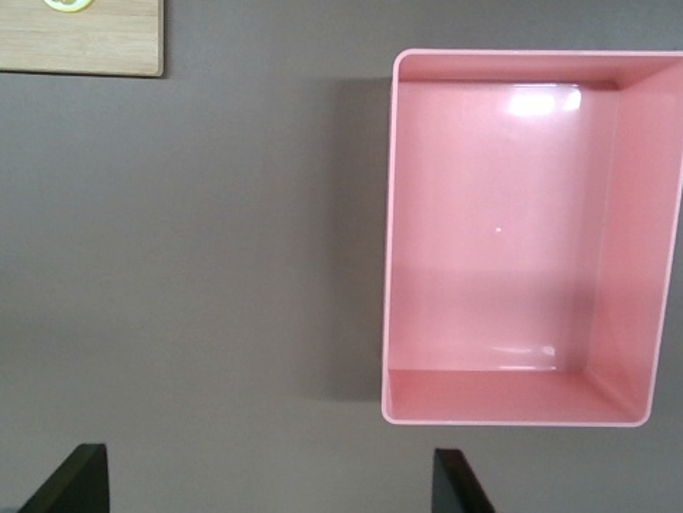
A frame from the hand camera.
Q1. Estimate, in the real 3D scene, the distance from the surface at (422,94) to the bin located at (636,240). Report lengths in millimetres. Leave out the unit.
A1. 240

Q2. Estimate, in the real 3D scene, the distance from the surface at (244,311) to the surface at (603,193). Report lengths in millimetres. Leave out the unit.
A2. 379

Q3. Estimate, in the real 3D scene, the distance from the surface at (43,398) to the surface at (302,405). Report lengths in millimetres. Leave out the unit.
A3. 284

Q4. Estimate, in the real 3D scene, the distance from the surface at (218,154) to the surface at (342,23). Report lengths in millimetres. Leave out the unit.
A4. 171

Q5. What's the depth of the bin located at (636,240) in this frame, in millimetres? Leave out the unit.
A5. 524

